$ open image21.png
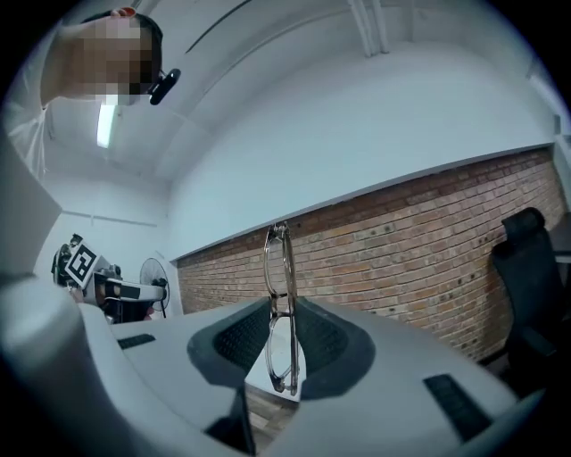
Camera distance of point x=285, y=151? 35.8in.
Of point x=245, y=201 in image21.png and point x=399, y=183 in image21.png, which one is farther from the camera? Point x=245, y=201 in image21.png.
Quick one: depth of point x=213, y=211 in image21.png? 50.0in.
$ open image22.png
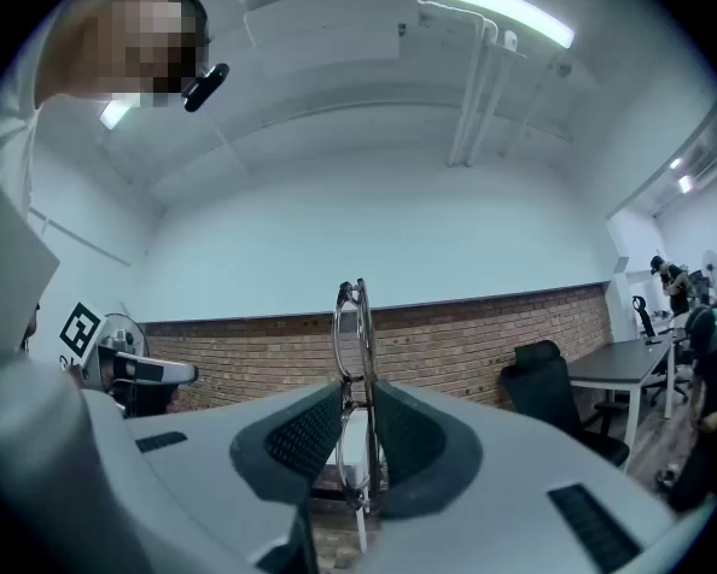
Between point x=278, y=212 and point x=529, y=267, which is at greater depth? Point x=278, y=212.
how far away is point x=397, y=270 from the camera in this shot 47.7in.
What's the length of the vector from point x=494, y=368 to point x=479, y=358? 5.5in.
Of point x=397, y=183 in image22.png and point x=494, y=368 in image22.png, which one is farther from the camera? Point x=397, y=183 in image22.png.
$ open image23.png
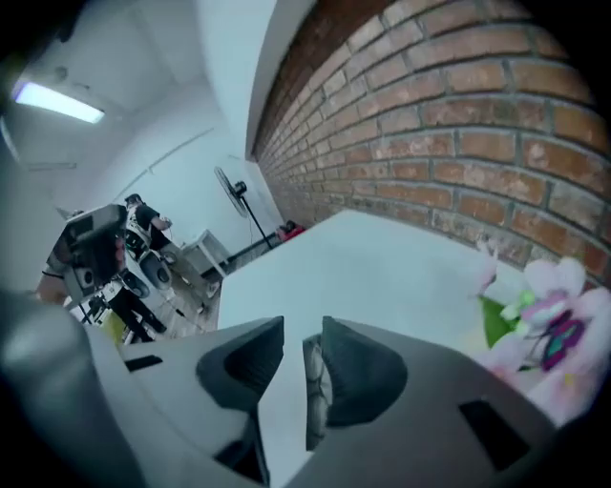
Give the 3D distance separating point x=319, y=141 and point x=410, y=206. 17.9in.
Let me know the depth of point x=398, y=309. 8.4in.
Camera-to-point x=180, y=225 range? 76.3in.
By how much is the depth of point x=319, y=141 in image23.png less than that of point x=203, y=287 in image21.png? 38.0in.
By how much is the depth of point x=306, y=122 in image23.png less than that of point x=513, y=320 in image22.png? 23.8in.
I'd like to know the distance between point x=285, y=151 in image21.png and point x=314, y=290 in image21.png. 39.2in.
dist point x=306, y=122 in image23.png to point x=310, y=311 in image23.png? 28.5in.
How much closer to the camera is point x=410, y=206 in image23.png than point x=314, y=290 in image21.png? 19.2in.
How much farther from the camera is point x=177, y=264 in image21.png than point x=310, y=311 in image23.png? 69.9in.
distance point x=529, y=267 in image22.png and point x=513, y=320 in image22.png 17.3in.
